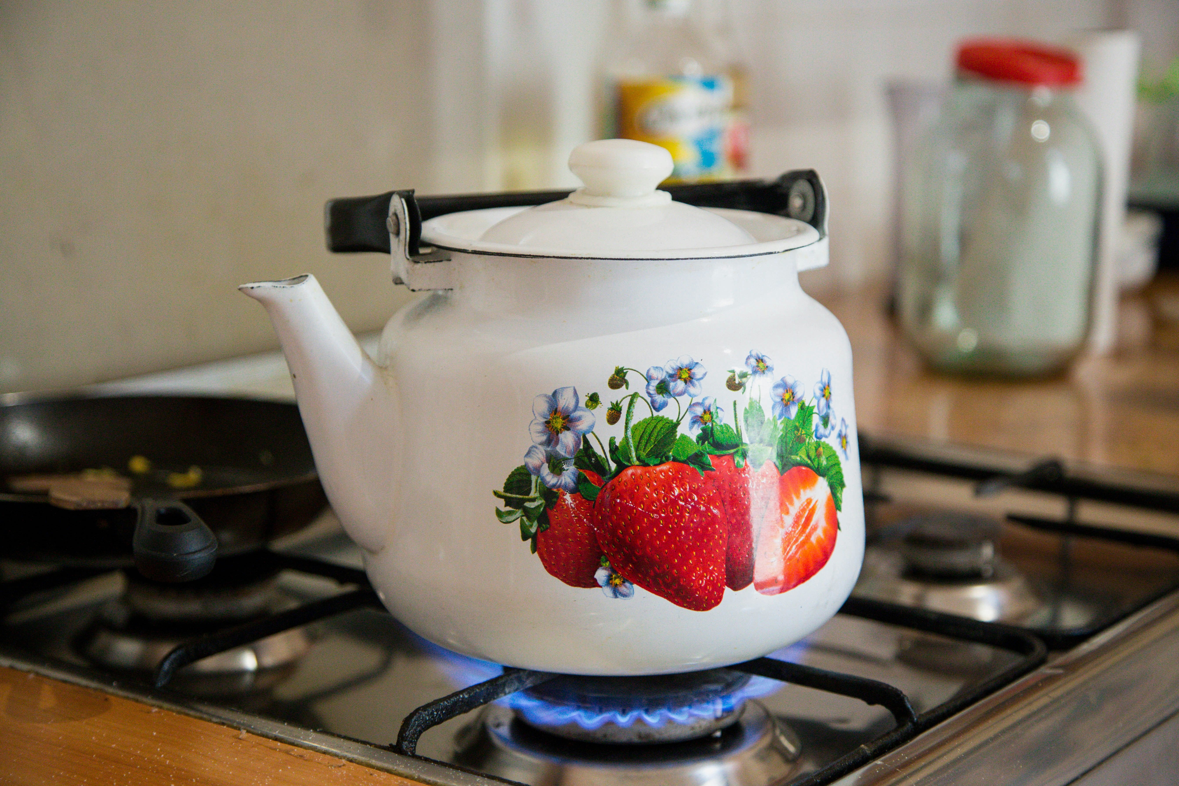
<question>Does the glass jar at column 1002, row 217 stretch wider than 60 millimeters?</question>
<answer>yep</answer>
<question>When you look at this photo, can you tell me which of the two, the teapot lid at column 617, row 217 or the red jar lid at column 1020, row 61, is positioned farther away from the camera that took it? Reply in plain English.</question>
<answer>The red jar lid is the farther one.</answer>
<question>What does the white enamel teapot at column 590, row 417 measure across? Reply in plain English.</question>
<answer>My estimate is 251 millimeters.</answer>
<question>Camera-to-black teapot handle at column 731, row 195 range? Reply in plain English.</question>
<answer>Approximately 854 millimeters.</answer>
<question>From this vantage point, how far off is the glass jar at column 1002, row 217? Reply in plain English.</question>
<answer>Close to 1370 millimeters.</answer>
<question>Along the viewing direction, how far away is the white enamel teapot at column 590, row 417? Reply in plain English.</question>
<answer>It's 713 millimeters away.</answer>
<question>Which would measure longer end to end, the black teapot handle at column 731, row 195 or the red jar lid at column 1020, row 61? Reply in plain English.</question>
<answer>I'd go with the black teapot handle.</answer>
